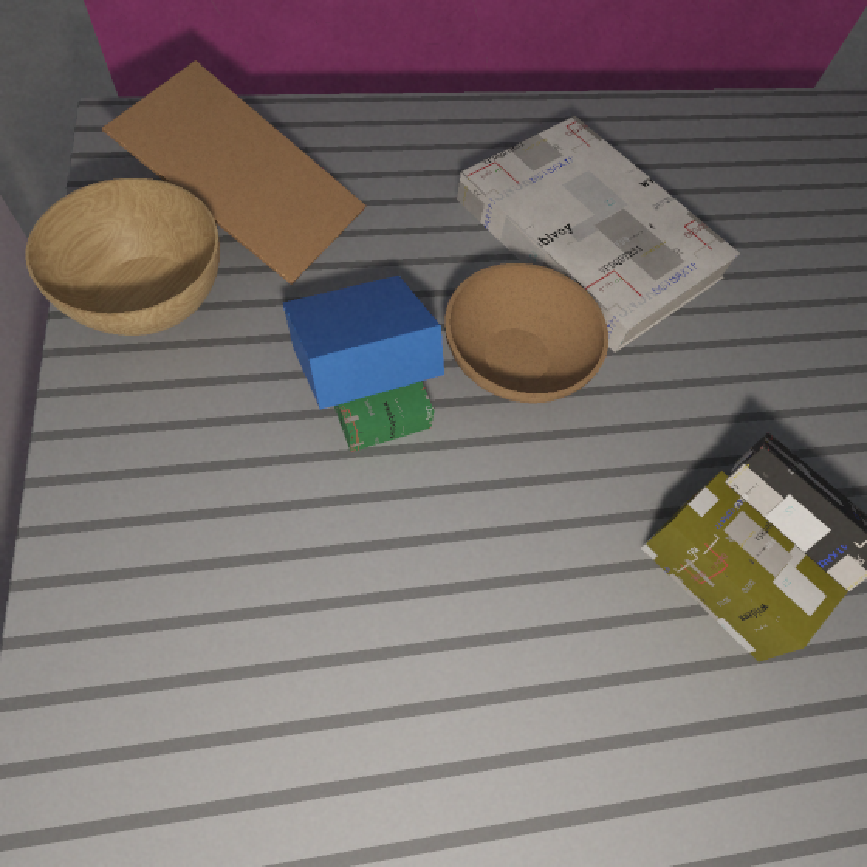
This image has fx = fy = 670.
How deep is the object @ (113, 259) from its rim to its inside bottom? about 2.3 in
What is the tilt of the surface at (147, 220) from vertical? about 29 deg
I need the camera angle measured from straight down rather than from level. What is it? about 28 deg
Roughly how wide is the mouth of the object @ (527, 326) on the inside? about 4.8 in
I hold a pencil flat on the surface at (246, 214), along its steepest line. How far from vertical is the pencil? about 71 deg
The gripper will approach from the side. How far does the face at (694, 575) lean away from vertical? about 0 deg
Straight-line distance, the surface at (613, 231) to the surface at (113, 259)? about 17.1 in
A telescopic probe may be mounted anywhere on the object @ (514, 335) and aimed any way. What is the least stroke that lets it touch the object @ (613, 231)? about 0.4 in
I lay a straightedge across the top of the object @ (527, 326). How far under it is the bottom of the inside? about 1.6 in
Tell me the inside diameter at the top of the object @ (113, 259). about 5.3 in
